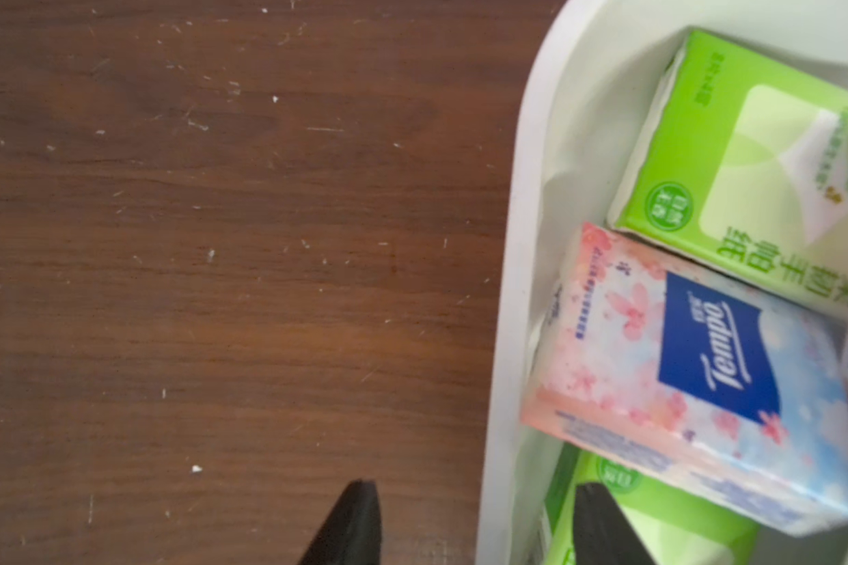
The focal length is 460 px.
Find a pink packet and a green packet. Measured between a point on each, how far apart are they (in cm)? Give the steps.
Pink packet: pixel (703, 375), depth: about 11.3 cm
Green packet: pixel (775, 170), depth: about 13.1 cm
Difference across the image: about 5.7 cm
Depth difference = 13.1 - 11.3 = 1.8 cm
Straight-line distance = sqrt(difference across the image^2 + depth difference^2) = sqrt(5.7^2 + 1.8^2) = 6.0 cm
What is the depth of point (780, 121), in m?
0.13
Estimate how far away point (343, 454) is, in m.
0.16
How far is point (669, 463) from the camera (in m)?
0.11
